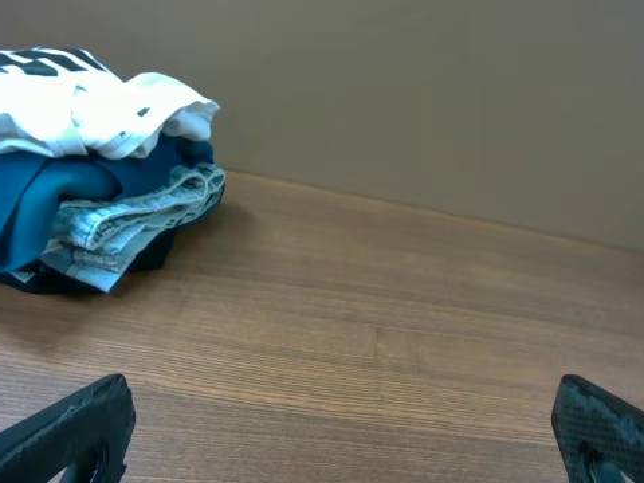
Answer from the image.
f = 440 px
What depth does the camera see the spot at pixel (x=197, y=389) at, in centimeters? 29.8
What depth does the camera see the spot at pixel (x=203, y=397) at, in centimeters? 29.4
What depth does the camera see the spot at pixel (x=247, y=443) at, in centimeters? 27.1
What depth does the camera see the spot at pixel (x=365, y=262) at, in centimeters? 48.1
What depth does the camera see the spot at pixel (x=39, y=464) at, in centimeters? 7.0
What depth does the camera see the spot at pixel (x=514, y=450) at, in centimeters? 30.1
